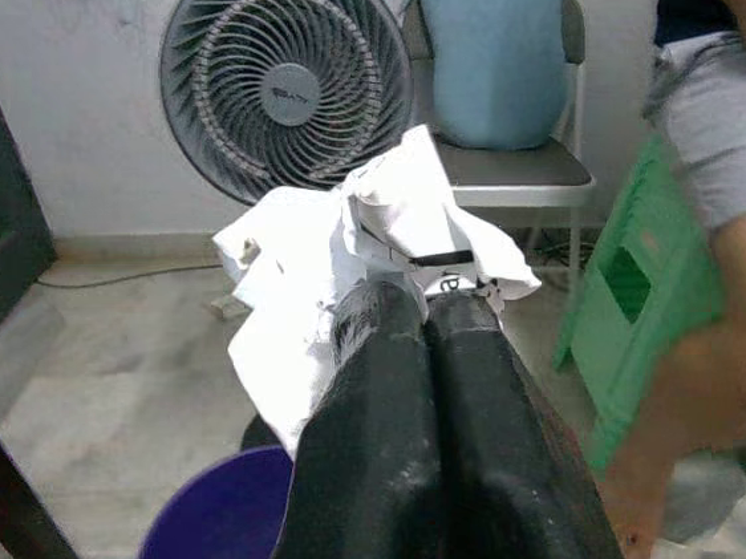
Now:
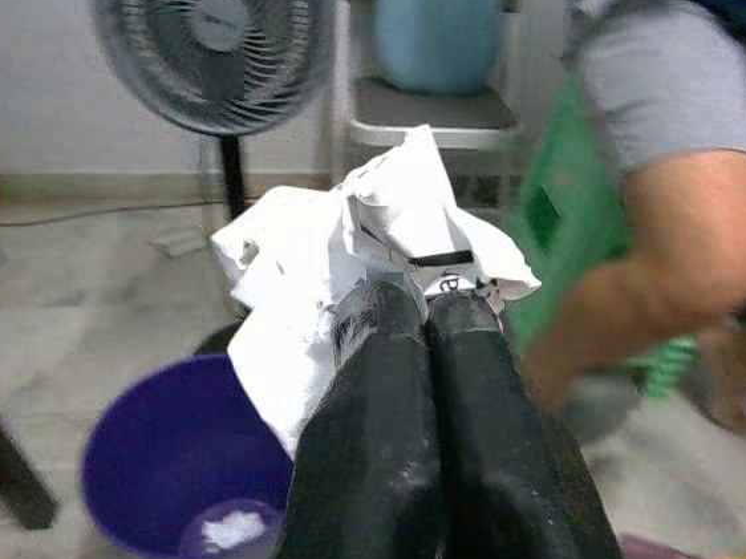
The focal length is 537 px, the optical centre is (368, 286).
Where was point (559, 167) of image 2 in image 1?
[643, 228]
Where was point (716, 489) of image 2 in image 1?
out of view
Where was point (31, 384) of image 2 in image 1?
[83, 458]
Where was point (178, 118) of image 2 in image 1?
[242, 195]
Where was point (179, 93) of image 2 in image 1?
[244, 169]
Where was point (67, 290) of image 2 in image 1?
[121, 355]
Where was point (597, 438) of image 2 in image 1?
[702, 531]
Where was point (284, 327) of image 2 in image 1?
moved
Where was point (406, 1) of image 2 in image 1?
[466, 58]
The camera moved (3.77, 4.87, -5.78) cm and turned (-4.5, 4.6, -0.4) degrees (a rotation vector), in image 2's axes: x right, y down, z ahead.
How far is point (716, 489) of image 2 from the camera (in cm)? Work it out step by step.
In image 1: out of view, so can't triangulate
Depth by eye: about 91.3 cm
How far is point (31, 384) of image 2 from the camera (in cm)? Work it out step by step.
In image 1: (83, 458)
Lens distortion: small
With the camera's turn undone = (83, 458) rotated by (4.5, -4.6, 0.4) degrees = (31, 417)
Disparity in y = 417 - 384 = 33 px
Pixels from centre = 417 - 286 = 131 px
Depth = (focal length * move down - pixels from centre * move ahead) / disparity = (537 * 4.87 - 131 * (-5.78)) / 33 = (2615.19 - (-757.18)) / 33 = 3372.37 / 33 = 102.2 cm
